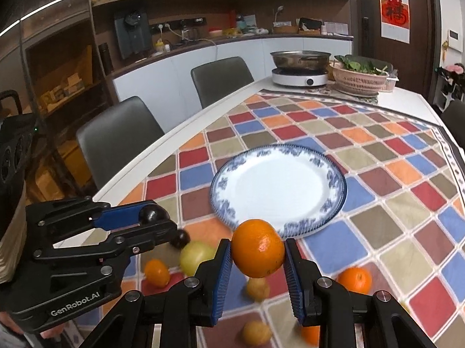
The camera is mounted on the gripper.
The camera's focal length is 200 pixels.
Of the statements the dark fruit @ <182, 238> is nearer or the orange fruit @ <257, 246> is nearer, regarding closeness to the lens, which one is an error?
the dark fruit is nearer
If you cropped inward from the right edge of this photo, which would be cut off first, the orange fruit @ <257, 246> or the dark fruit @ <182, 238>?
the orange fruit
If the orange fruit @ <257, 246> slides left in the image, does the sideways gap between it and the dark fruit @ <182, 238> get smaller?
yes
